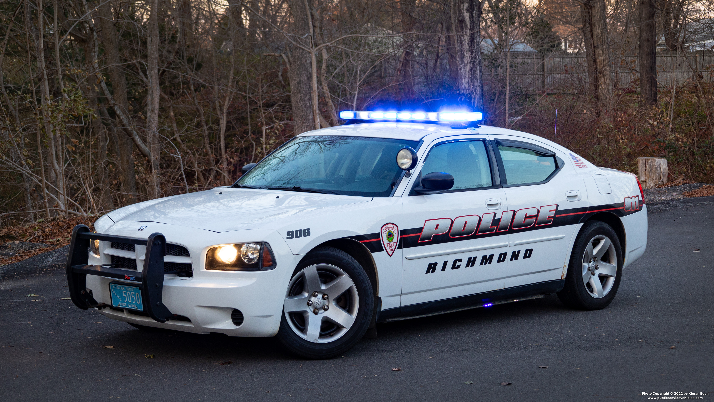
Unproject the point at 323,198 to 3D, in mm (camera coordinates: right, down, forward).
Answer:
(-251, -20, 5305)

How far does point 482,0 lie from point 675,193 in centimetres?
1027

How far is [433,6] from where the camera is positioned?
25.2m

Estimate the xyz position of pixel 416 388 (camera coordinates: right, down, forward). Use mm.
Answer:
(361, 1135, 4348)

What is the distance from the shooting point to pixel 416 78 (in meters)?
24.2

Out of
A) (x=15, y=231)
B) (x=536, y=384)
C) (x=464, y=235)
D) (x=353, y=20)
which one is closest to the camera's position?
(x=536, y=384)

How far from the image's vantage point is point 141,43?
73.0 ft

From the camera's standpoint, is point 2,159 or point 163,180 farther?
point 163,180

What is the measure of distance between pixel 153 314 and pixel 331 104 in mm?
13145

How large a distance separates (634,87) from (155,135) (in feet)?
51.1

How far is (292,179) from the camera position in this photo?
232 inches

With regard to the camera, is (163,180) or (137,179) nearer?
(163,180)

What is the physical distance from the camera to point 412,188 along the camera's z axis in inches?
215

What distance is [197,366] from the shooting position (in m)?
4.80

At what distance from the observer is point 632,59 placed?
28.9 metres

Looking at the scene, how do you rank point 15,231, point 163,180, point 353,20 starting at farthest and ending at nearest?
point 353,20 > point 163,180 > point 15,231

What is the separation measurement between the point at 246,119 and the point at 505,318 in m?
18.8

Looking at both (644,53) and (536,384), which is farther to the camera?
(644,53)

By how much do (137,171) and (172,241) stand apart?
2038 centimetres

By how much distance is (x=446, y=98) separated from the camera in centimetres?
1889

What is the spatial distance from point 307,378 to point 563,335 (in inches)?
88.7

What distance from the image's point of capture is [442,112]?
6.38 meters

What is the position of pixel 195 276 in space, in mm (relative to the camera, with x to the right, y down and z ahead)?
(-1027, 480, 4570)
